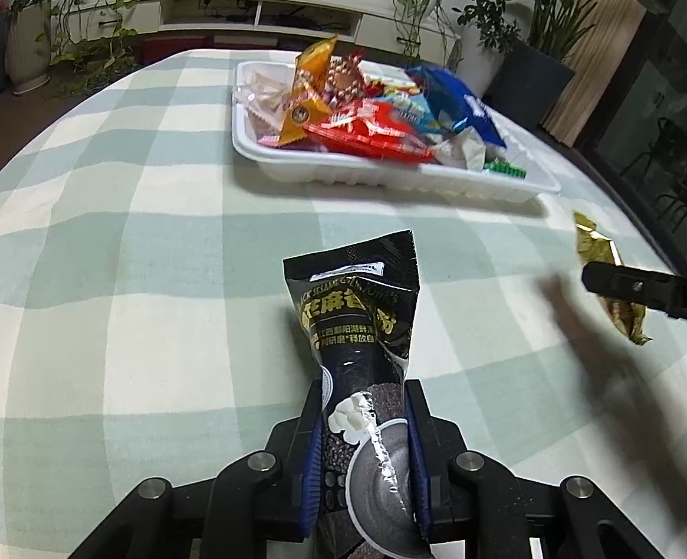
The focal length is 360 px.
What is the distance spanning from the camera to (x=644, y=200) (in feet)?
6.63

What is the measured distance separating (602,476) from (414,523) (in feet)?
0.48

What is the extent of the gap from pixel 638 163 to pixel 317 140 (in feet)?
10.17

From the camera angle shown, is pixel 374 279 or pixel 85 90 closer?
pixel 374 279

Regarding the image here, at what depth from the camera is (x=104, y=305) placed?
13.9 centimetres

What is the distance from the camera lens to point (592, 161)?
2.21m

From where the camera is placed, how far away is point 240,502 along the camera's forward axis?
0.06m

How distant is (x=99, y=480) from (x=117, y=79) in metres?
1.90

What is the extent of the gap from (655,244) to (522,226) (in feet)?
7.97

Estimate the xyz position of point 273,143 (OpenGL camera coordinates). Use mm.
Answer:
(-48, 93, -234)

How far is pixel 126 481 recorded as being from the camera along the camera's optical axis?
98 millimetres

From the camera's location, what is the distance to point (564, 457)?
0.14m

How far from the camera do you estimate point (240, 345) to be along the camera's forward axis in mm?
147

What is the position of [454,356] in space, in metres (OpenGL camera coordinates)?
(0.054, -0.037, -0.170)

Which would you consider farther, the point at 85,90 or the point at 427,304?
the point at 85,90

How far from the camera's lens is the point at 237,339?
0.15 m

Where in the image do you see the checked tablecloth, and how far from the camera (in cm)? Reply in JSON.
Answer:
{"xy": [111, 275], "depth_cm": 14.9}

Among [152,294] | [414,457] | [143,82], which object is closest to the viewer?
[414,457]
